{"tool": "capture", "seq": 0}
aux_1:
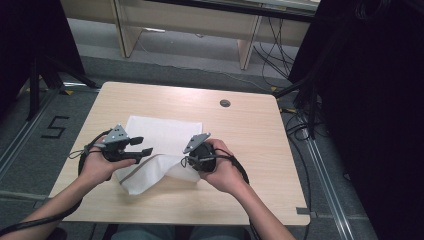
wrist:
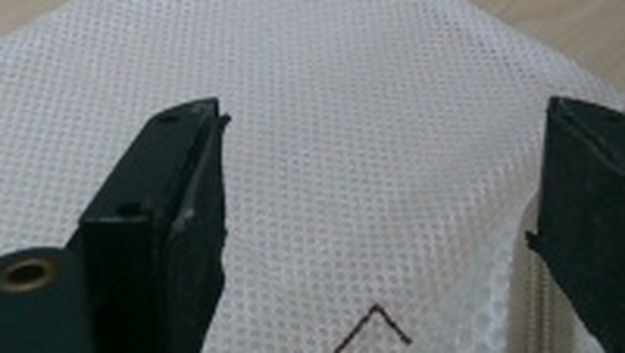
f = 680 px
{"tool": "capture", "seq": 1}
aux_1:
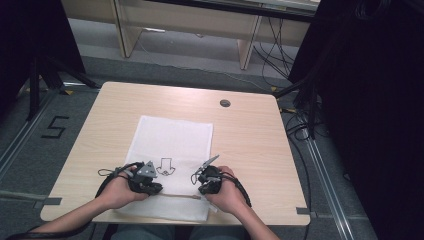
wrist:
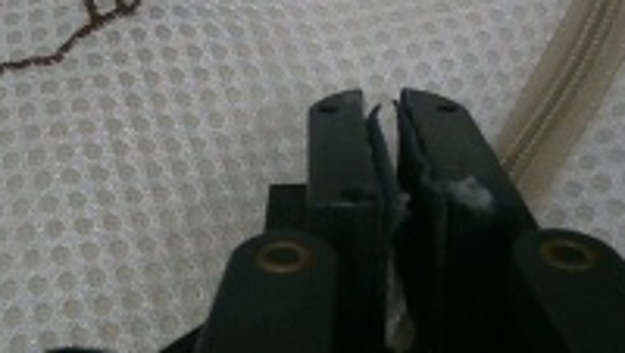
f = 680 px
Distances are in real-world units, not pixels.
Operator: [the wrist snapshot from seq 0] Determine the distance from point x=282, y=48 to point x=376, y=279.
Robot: 11.2 centimeters
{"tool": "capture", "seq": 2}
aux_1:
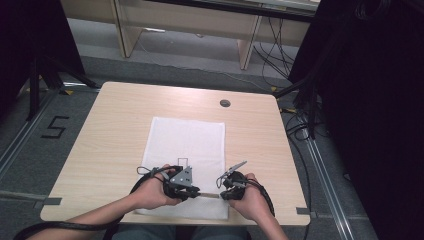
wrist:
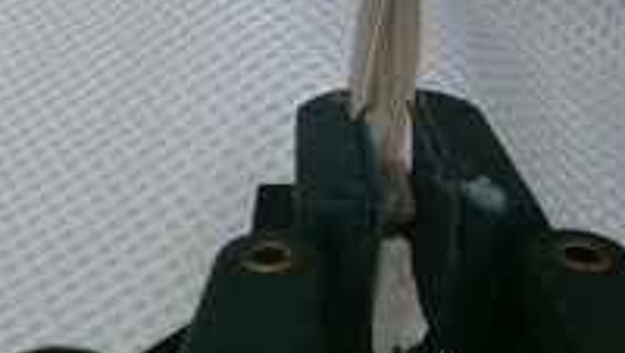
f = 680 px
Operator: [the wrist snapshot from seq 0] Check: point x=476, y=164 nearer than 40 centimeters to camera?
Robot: yes
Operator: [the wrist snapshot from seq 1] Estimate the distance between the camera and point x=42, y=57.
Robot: 12.0 centimeters
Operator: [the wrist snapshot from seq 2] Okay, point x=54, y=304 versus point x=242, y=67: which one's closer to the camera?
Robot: point x=54, y=304
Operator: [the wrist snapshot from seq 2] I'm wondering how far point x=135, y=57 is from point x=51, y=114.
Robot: 2.4 centimeters
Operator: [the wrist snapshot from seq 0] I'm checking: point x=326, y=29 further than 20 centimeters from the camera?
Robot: yes
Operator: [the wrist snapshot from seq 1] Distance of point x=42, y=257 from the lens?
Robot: 10.9 centimeters
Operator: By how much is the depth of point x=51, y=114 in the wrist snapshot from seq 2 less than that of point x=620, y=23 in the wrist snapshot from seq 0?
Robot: 13.9 centimeters
